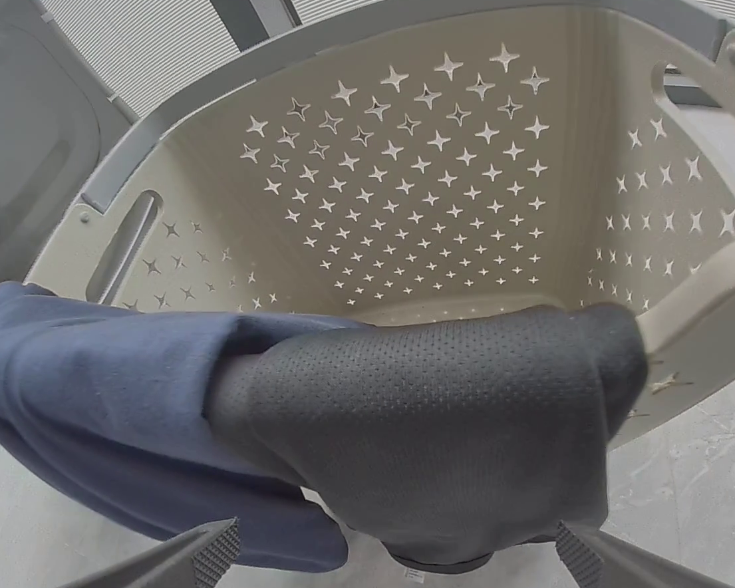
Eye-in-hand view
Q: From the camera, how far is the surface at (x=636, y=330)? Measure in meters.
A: 0.060 meters
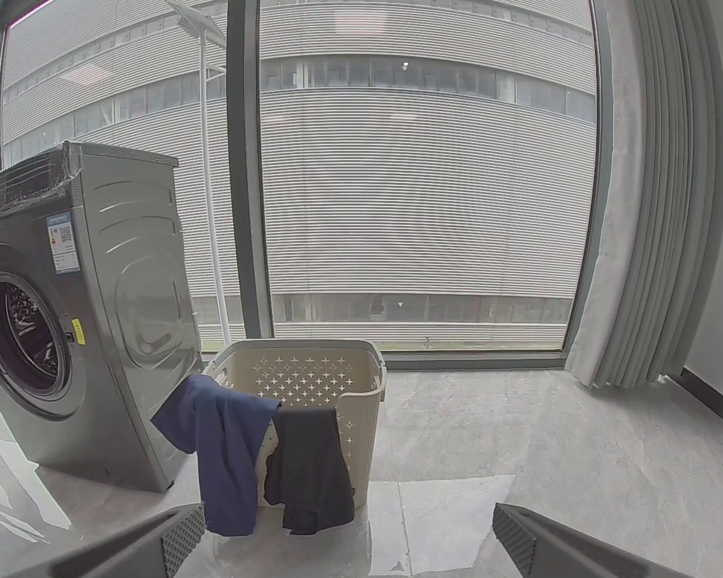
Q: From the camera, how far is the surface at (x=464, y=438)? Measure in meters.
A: 0.895 meters
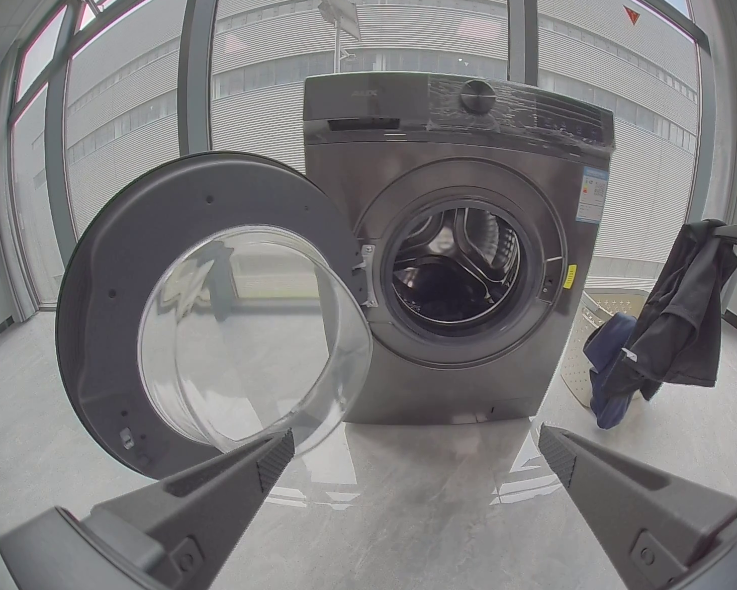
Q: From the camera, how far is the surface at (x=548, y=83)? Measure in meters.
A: 0.838 meters
